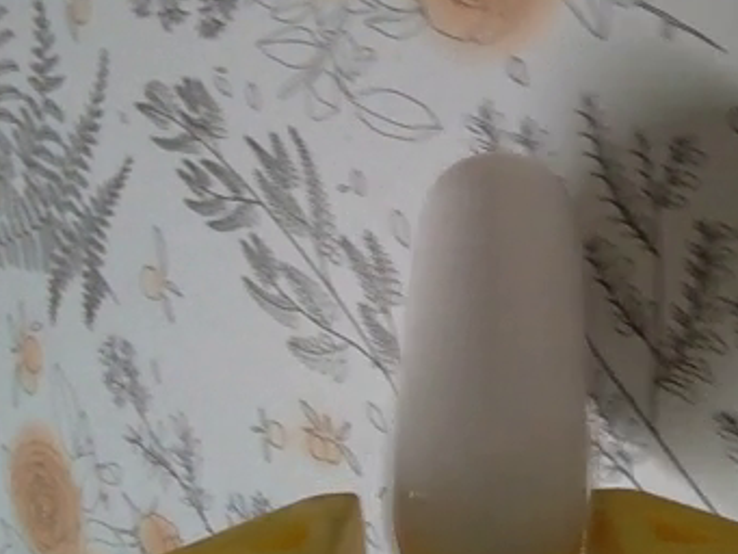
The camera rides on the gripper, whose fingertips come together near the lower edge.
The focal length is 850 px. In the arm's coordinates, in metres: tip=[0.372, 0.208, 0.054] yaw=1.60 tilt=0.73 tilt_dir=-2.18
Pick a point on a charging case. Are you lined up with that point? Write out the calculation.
Charging case: at (490, 384)
Spot straight below the gripper: (478, 531)
Gap right in the picture ~ 0.001 m
Gap up in the picture ~ 0.016 m
Picture right, in the arm's axes = (cos(yaw), sin(yaw)) = (cos(1.60), sin(1.60)) = (-0.029, 1.000)
Picture up, in the arm's axes = (-sin(yaw), cos(yaw)) = (-1.000, -0.029)
Move = gap right * picture right + gap up * picture up = 0.001 * (-0.029, 1.000) + 0.016 * (-1.000, -0.029) = (-0.016, 0.001) m
New position = tip + move = (0.372, 0.208) + (-0.016, 0.001) = (0.356, 0.209) m
Distance to move = sqrt((-0.016)**2 + 0.001**2) = 0.016 m
Lined up (within 0.02 m)? 0.016 < 0.02, so yes
